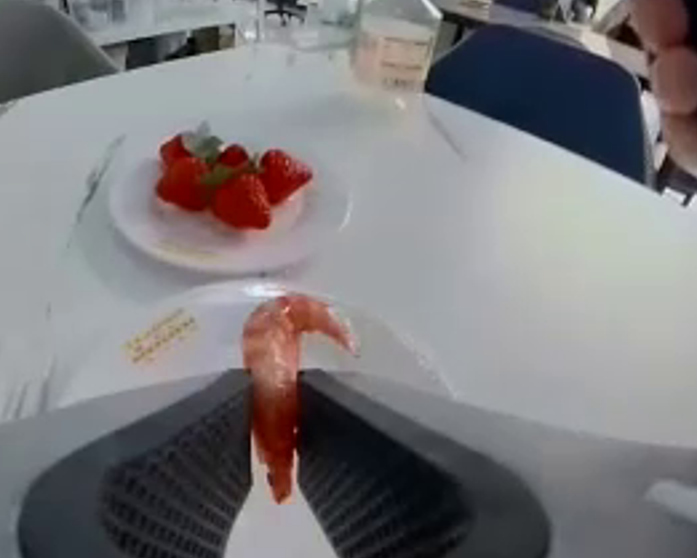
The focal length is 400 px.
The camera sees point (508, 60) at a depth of 59.0 cm.
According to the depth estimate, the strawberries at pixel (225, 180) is 22.4 cm from the camera.
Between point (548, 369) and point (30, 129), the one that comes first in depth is point (548, 369).
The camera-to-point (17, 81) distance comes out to 46.3 cm.
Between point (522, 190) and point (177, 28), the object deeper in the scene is point (177, 28).
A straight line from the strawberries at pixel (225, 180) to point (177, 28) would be 232.3 cm long.
